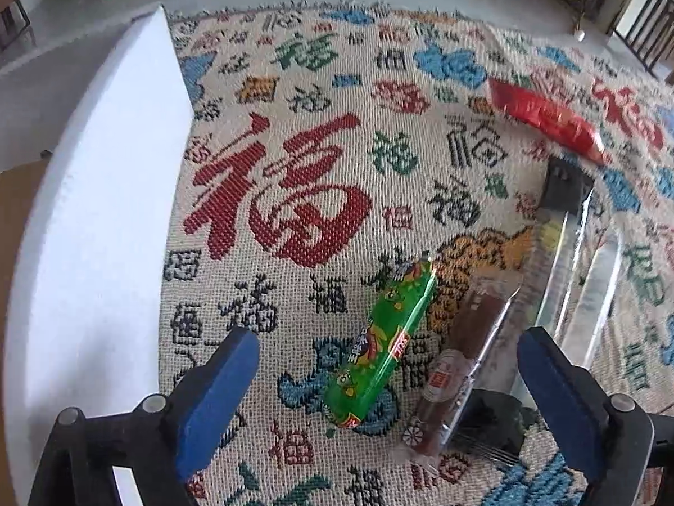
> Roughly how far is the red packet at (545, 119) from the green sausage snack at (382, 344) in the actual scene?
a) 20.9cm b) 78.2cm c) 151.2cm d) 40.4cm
a
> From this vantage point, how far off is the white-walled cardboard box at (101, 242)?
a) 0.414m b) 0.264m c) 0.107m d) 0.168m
c
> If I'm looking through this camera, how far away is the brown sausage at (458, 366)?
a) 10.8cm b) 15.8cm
b
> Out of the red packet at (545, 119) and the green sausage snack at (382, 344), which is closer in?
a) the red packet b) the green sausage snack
b
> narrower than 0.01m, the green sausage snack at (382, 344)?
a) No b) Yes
a
